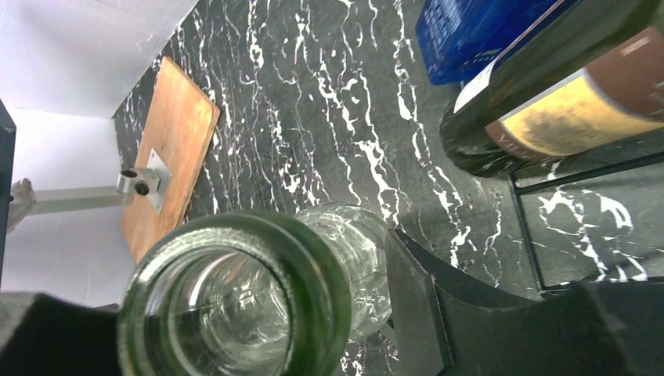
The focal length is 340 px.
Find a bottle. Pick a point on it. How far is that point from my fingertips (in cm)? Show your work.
Where the fingertips would meet: at (314, 231), depth: about 14.9 cm
Bottle: at (568, 98), depth: about 14.7 cm
Forward = object depth - fingertip depth = 14.7 - 14.9 = -0.2 cm
Right of the fingertips: about 11.1 cm
Down from the fingertips: about -5.8 cm
Distance = sqrt(forward^2 + right^2 + down^2) = sqrt((-0.2)^2 + 11.1^2 + (-5.8)^2) = 12.5 cm
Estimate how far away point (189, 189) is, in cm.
61.4
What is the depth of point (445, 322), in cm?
7.1
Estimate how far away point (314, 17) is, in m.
0.42
